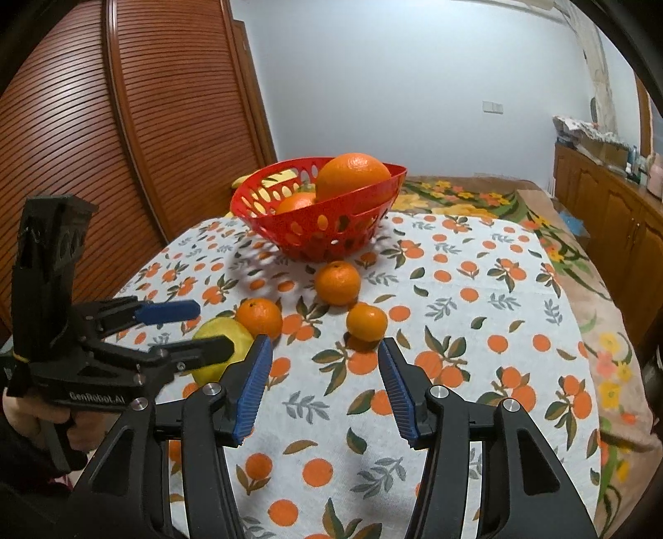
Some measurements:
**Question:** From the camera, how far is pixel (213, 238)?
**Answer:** Pixel (213, 238) is at a depth of 18.3 in.

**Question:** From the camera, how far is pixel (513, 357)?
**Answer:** Pixel (513, 357) is at a depth of 6.5 in.

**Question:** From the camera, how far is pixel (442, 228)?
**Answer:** Pixel (442, 228) is at a depth of 13.6 in.

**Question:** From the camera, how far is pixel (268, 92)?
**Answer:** Pixel (268, 92) is at a depth of 73.4 in.

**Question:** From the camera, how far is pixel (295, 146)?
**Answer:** Pixel (295, 146) is at a depth of 85.0 in.

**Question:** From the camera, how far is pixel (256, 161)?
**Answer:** Pixel (256, 161) is at a depth of 49.4 in.

